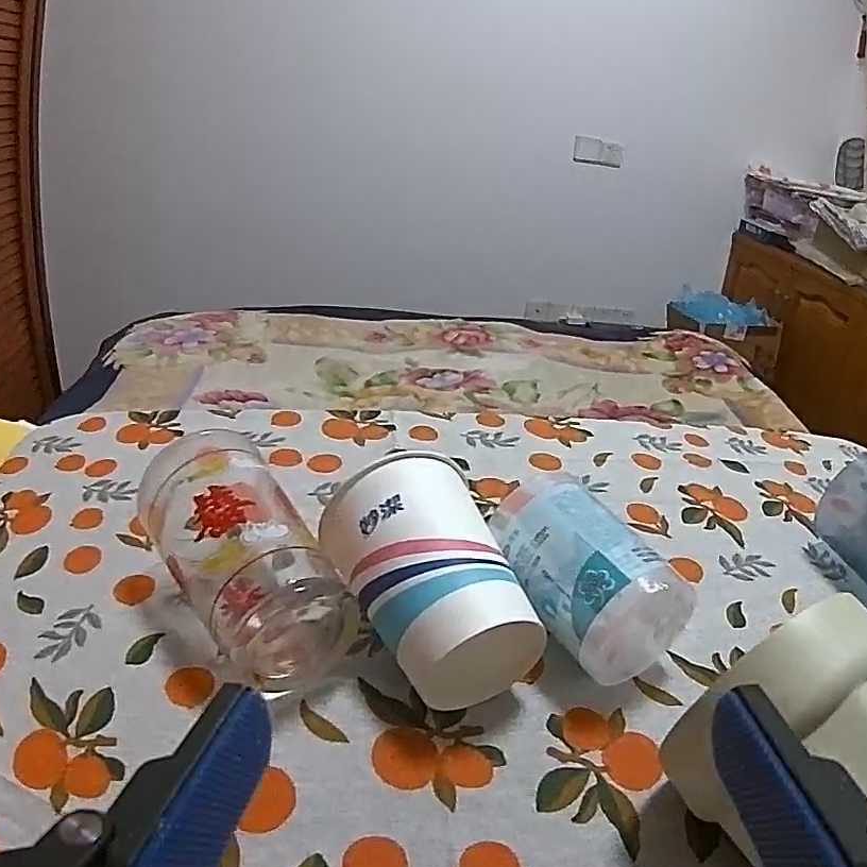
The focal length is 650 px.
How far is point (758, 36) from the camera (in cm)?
173.9
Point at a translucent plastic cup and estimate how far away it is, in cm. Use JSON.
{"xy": [232, 537], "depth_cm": 22.4}
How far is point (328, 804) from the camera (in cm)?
20.1
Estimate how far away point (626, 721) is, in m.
0.249
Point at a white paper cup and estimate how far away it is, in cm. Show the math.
Pixel: (403, 532)
Edge pixels: (364, 468), (506, 688)
Apparent size = √((506 − 364)² + (688 − 468)²) = 262 px
True size ≈ 10.1 cm
Depth = focal length × true size / apparent size = 650 × 10.1 / 262 = 25.1 cm
